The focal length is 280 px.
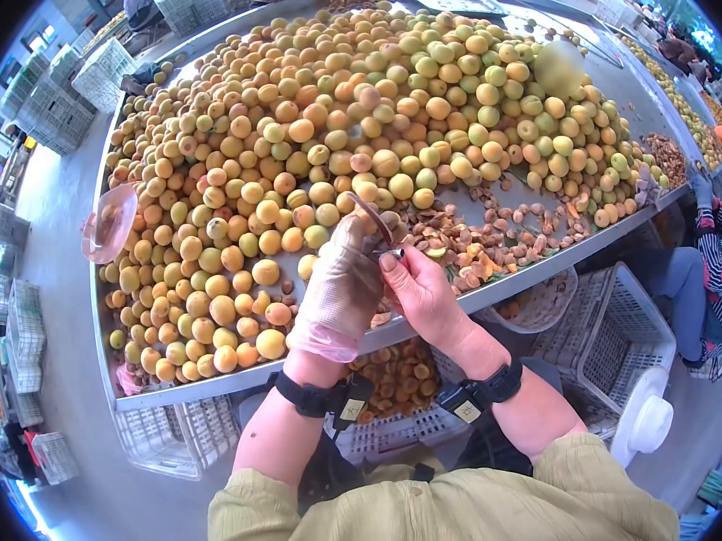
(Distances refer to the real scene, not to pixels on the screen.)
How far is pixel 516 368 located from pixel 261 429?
0.925 ft

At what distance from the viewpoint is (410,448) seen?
48.9cm

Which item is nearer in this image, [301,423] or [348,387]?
[301,423]

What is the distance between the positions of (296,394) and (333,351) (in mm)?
60

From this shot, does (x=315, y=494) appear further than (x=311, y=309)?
Yes

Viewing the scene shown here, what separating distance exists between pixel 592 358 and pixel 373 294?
1.021 meters

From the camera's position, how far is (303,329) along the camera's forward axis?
0.268m

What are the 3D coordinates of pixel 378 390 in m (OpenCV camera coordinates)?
(0.048, 0.335, 0.723)

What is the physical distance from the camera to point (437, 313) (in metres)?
0.256

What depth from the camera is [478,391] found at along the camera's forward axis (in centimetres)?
26.7

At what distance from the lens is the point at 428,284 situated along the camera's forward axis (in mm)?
265

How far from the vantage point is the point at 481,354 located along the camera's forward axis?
0.256 metres

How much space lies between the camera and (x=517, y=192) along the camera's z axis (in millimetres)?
457

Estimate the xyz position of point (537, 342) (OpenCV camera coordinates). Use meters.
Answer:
(0.579, 0.236, 0.757)

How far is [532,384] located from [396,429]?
466 millimetres

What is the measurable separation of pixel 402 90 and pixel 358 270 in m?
0.380

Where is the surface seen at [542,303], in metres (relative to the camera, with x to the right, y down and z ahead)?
(0.495, 0.090, 0.638)

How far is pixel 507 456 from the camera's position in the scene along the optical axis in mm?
293

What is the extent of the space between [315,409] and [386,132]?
17.29 inches

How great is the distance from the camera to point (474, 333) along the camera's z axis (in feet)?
0.870

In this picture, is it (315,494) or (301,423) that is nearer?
(301,423)
